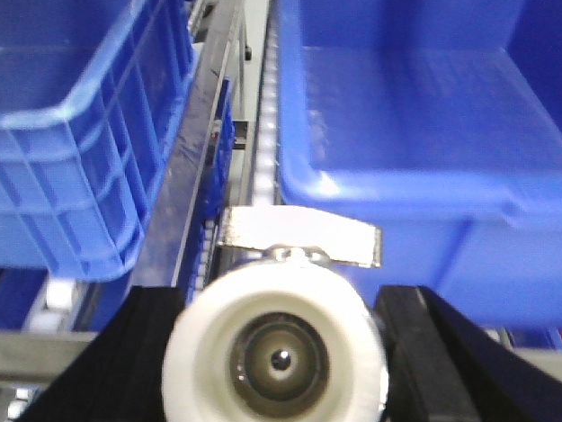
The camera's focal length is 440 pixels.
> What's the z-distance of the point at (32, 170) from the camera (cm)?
Approximately 29.3 centimeters.
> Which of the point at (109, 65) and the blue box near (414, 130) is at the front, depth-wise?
Going with the point at (109, 65).
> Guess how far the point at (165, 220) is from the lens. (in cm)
Approximately 40.3 centimeters.
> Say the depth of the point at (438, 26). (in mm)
Roughly 632 millimeters.
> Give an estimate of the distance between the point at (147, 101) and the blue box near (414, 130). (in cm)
Estimated: 31.1 centimeters.
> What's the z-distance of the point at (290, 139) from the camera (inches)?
Depth: 9.8 inches.
